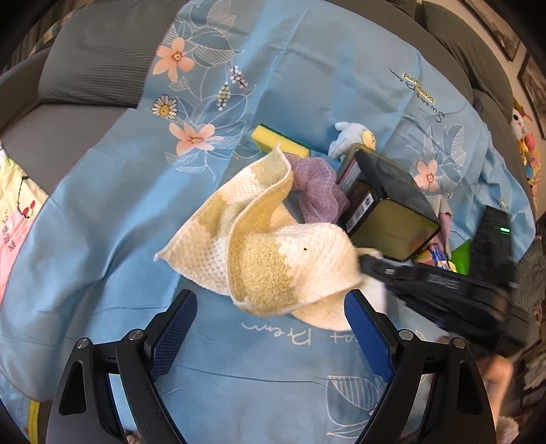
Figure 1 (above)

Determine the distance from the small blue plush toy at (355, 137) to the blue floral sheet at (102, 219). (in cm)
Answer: 36.7 cm.
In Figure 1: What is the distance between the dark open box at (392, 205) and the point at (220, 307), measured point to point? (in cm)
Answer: 20.5 cm.
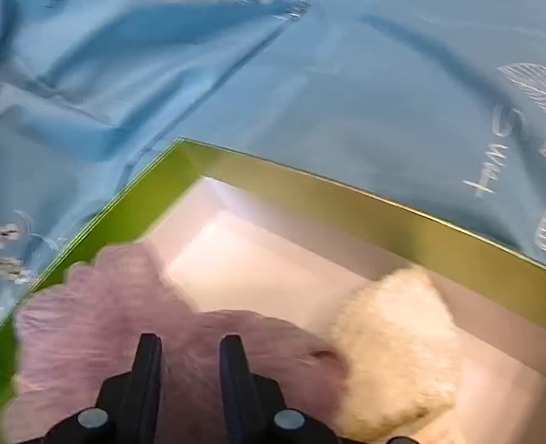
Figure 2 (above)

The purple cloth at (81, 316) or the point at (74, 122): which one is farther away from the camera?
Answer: The point at (74, 122).
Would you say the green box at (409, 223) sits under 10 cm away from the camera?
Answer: No.
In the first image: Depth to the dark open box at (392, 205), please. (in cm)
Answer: 20.4 cm.
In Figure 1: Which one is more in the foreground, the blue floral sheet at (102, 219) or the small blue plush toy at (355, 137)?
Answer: The blue floral sheet.
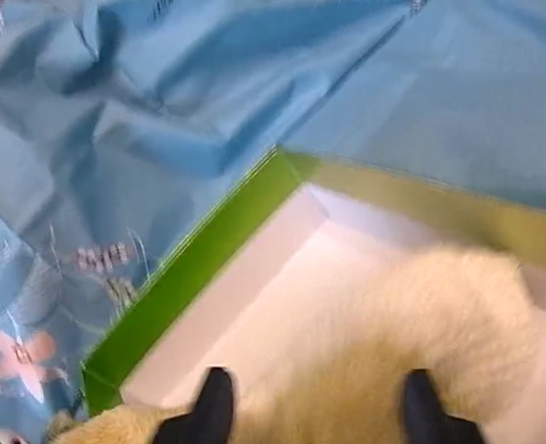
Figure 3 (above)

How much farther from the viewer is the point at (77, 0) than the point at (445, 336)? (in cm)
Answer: 25.4 cm.
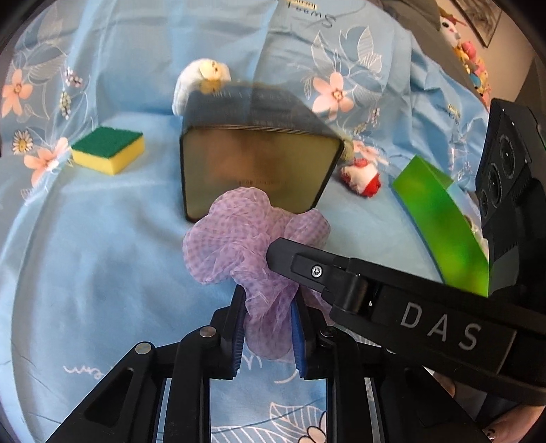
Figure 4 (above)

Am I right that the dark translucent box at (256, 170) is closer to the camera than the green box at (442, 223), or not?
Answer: Yes.
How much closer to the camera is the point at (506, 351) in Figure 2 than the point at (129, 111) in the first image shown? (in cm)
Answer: 10.1 cm.
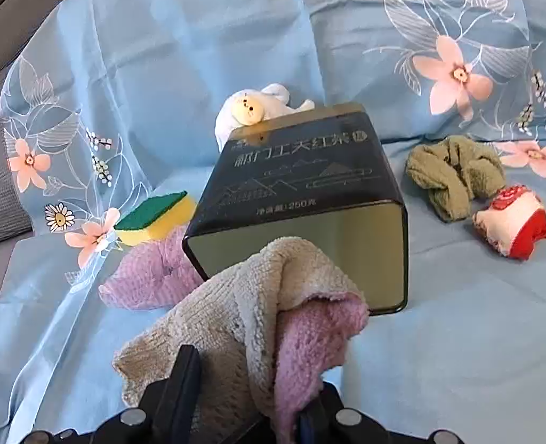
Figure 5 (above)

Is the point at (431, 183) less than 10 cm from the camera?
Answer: No.
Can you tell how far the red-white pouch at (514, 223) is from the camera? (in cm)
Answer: 18.7 cm.
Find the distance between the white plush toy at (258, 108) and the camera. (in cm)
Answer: 27.3 cm.
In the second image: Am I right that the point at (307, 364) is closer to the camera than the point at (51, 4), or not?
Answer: Yes.
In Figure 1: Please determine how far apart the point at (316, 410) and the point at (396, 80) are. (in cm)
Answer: 51.7 cm.
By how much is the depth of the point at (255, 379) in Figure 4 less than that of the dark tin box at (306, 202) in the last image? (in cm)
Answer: 5.2 cm.
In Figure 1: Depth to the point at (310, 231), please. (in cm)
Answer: 17.5 cm.
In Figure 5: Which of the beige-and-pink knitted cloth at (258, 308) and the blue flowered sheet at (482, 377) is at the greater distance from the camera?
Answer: The blue flowered sheet.
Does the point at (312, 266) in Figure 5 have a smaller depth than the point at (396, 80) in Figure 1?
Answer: Yes.
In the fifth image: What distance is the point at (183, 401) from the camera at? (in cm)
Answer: 7.9 cm.
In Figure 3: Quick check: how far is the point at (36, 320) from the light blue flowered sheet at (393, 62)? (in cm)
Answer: 42.0 cm.
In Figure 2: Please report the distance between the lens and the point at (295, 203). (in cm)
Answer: 20.2 cm.
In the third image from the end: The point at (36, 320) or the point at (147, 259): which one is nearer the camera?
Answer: The point at (36, 320).
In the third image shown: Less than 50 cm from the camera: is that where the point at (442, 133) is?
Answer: Yes.
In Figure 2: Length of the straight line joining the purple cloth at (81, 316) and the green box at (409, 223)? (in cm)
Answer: 13.2 cm.
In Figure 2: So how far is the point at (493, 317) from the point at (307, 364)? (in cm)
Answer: 9.0 cm.
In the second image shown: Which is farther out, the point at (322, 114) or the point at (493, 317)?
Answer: The point at (322, 114).
